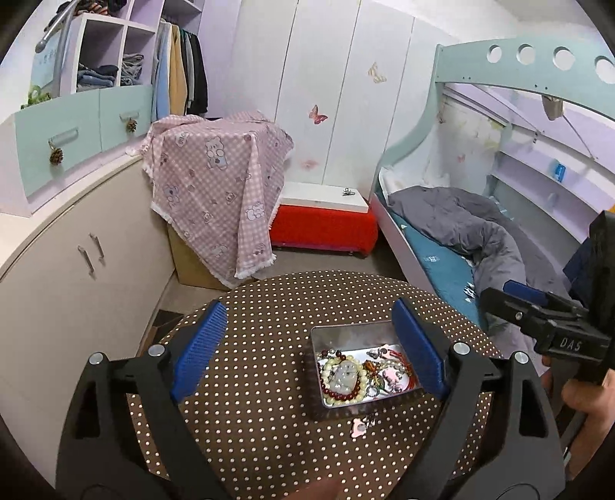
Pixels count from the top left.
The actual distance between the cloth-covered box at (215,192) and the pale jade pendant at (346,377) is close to 83.7 centimetres.
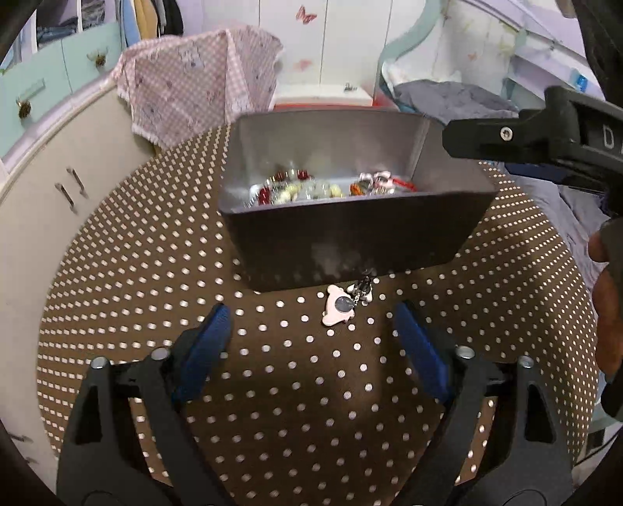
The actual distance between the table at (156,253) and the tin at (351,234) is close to 13.4 centimetres.
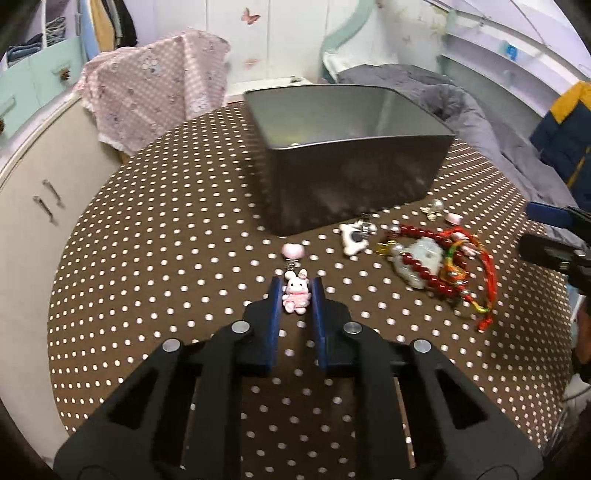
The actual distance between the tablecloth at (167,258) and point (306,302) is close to 9.4 centimetres.
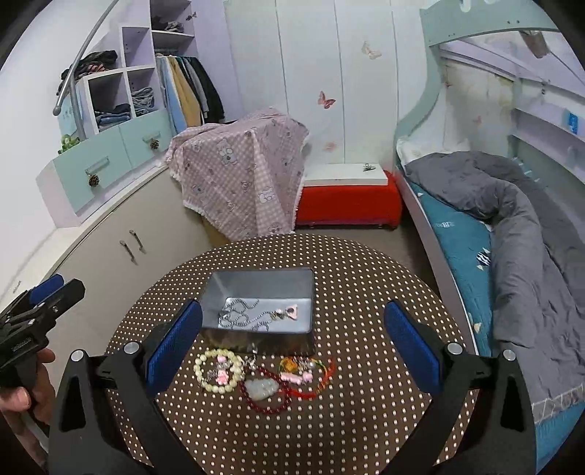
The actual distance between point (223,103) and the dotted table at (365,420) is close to 171.9 centimetres.
